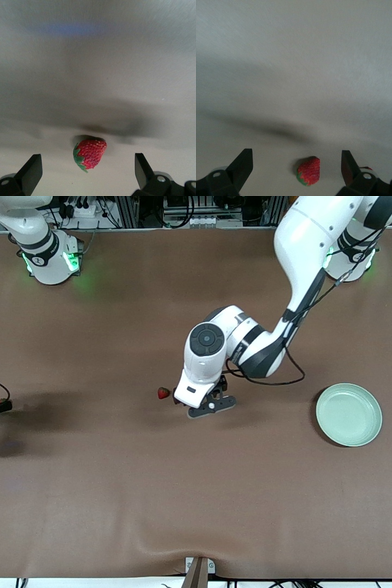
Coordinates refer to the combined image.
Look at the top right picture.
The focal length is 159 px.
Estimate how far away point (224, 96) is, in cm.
21.0
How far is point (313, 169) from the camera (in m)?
0.213
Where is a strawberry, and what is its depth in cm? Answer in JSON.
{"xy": [309, 170], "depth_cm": 21.0}
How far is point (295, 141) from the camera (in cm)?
22.4
